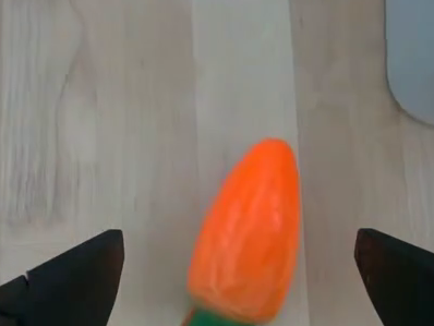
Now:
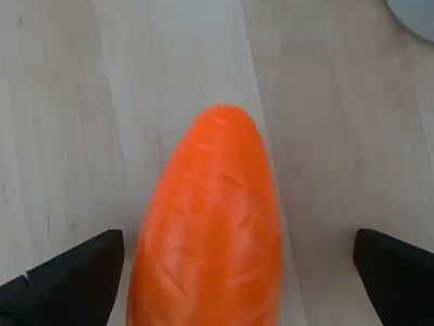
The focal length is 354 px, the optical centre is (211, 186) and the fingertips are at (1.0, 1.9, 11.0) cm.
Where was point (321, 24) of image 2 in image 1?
[345, 96]
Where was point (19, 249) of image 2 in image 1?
[112, 215]
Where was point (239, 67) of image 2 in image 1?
[286, 114]
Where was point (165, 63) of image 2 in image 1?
[237, 105]
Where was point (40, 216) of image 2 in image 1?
[131, 193]
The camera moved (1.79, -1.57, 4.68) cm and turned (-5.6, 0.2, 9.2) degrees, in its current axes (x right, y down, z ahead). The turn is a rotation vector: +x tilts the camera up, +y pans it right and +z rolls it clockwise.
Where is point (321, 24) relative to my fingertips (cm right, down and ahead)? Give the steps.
Match in image 1: (345, 96)
Lens distortion: small
With the camera's turn undone = (345, 96) rotated by (5.6, -0.2, -9.2) degrees = (329, 37)
Parallax in y = 37 - 24 = 13 px
Pixels from centre = 37 - 186 = -149 px
Depth = (focal length * move down - pixels from centre * move ahead) / parallax = (354 * (-1.57) - (-149) * 4.68) / 13 = (-555.78 - (-697.32)) / 13 = 141.54 / 13 = 10.9 cm
Right of the camera = (x - centre x) * depth / focal length = (321 - 211) * 10.9 / 354 = 3.4 cm
Down from the camera = (y - centre y) * depth / focal length = (24 - 186) * 10.9 / 354 = -5.0 cm
From the fingertips = (right, down, depth) - fingertips = (3.4, -5.0, 10.9) - (1.0, 1.9, 11.0) = (2.4, -6.9, -0.1) cm
Between the fingers? no
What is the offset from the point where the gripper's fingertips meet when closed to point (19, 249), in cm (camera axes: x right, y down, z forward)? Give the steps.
Match in image 1: (112, 215)
Lens distortion: small
With the camera's turn undone = (112, 215) rotated by (5.6, -0.2, -9.2) degrees = (114, 196)
Parallax in x = 114 - 19 = 95 px
Pixels from centre = 114 - 211 = -97 px
Depth = (focal length * move right - pixels from centre * move ahead) / parallax = (354 * 1.79 - (-97) * 4.68) / 95 = (633.66 - (-453.96)) / 95 = 1087.62 / 95 = 11.4 cm
Right of the camera = (x - centre x) * depth / focal length = (19 - 211) * 11.4 / 354 = -6.2 cm
Down from the camera = (y - centre y) * depth / focal length = (249 - 186) * 11.4 / 354 = 2.0 cm
From the fingertips = (right, down, depth) - fingertips = (-6.2, 2.0, 11.4) - (1.0, 1.9, 11.0) = (-7.2, 0.1, 0.4) cm
Between the fingers? no
